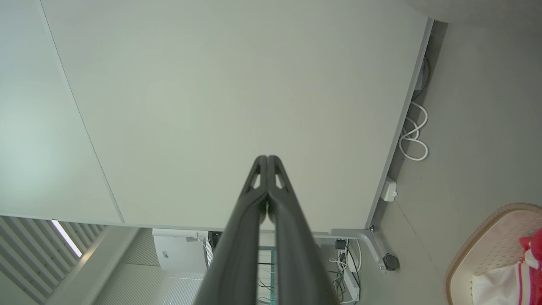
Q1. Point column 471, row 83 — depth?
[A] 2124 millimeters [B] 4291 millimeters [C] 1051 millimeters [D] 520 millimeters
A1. [D] 520 millimeters

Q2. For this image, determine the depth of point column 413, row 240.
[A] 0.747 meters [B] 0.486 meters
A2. [A] 0.747 meters

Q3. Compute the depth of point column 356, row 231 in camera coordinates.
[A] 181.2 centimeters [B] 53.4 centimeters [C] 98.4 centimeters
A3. [C] 98.4 centimeters

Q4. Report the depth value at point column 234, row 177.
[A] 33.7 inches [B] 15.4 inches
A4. [A] 33.7 inches

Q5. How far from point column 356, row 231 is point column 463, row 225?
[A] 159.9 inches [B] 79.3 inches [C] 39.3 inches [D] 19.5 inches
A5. [D] 19.5 inches

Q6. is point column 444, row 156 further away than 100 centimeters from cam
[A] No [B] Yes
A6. [A] No

